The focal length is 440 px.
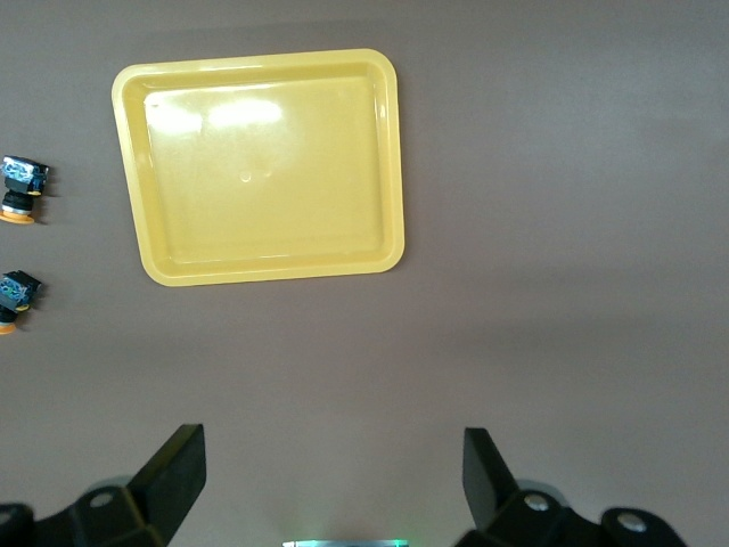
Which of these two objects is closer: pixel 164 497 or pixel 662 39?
pixel 164 497

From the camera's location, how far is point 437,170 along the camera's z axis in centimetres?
56.4

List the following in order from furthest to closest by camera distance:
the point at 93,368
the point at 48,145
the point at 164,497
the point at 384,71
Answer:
the point at 93,368
the point at 48,145
the point at 384,71
the point at 164,497

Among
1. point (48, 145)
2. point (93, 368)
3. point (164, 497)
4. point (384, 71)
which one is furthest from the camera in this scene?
point (93, 368)

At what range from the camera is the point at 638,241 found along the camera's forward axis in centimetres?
58.8

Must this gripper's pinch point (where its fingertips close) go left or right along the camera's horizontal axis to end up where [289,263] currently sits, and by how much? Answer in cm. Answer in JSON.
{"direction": "left", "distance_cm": 9.0}

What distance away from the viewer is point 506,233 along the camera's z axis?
0.583 m

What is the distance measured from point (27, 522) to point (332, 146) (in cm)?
50.8

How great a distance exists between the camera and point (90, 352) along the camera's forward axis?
2.011 ft

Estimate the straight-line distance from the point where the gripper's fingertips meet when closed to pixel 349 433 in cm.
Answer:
51.3

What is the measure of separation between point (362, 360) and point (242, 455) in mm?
235

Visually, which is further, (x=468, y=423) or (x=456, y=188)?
(x=468, y=423)

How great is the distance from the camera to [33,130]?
545 millimetres

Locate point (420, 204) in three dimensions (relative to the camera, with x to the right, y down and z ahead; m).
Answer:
(0.069, -0.092, 0.573)

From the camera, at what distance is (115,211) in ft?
1.868

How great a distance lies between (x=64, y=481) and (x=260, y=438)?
30.8 centimetres

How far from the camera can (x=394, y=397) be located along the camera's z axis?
2.081 ft

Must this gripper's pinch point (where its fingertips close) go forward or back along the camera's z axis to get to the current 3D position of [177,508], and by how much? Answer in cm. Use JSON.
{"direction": "back", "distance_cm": 3.7}

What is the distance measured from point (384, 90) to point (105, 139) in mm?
354

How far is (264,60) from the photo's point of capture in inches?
20.08

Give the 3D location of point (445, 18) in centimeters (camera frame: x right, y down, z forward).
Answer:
(9.4, -30.8, 52.5)

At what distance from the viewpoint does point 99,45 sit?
0.525 m

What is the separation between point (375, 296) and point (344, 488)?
0.306 meters

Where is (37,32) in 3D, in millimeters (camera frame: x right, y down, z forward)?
(-393, -289, 521)

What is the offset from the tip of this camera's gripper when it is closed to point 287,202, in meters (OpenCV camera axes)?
(-0.092, -0.154, 0.406)

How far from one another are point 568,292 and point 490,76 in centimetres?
30.2

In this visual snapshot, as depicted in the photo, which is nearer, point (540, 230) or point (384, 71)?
point (384, 71)
